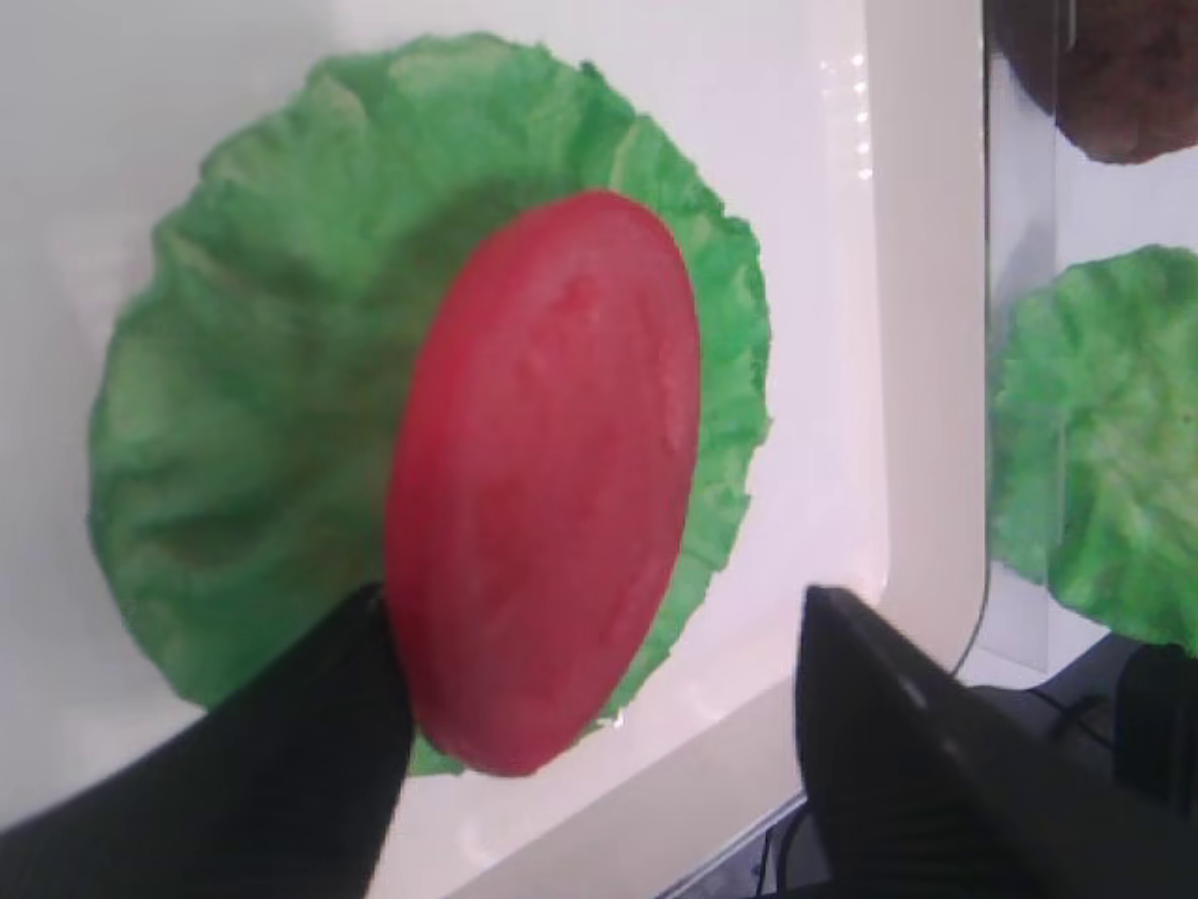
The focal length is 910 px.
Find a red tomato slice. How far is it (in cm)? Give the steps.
Location: (545, 489)
Opposite edges: (486, 772), (595, 192)
Size in pixels = sqrt((595 - 486)^2 + (772 - 192)^2) = 590 px
True size: about 7.7 cm
Distance = focal length * true size / size in pixels = 910 * 7.7 / 590 = 11.9 cm
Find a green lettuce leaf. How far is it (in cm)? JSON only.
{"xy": [225, 433], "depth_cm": 12.7}
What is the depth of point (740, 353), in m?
0.178
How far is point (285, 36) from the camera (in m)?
0.138
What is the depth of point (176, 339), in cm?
12.0
